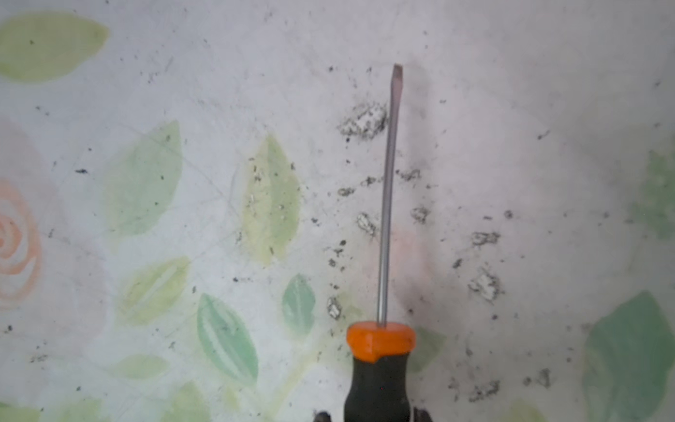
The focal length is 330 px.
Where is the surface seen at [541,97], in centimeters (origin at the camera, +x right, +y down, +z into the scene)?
(7.0, -3.6, 10.8)

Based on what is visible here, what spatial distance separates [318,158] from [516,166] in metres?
0.070

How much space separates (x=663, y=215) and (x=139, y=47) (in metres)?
0.197

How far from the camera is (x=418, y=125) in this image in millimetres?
116

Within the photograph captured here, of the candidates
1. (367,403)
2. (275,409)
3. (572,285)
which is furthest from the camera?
(275,409)

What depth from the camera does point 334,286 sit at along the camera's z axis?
121mm

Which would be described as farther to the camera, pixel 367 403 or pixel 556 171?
pixel 556 171

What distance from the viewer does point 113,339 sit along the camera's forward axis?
5.45 inches

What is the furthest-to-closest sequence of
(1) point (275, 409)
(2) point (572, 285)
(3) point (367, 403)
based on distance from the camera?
(1) point (275, 409) → (2) point (572, 285) → (3) point (367, 403)

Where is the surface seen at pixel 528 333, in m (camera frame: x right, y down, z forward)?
(0.068, 0.041, 0.106)

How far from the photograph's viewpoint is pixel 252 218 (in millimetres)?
127

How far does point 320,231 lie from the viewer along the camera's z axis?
0.401ft

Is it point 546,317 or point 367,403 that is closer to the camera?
point 367,403

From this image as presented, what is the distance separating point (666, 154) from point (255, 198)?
5.64 inches

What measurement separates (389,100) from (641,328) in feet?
0.377

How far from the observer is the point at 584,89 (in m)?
0.105

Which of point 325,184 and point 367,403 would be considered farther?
point 325,184

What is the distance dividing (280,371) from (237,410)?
2.4 centimetres

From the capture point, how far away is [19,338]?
5.81 inches

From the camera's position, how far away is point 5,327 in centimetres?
14.9

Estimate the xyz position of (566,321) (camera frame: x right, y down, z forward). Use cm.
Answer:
(8.1, 3.6, 10.4)

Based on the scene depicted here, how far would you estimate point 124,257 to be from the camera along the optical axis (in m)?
0.138

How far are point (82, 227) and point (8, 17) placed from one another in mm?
81
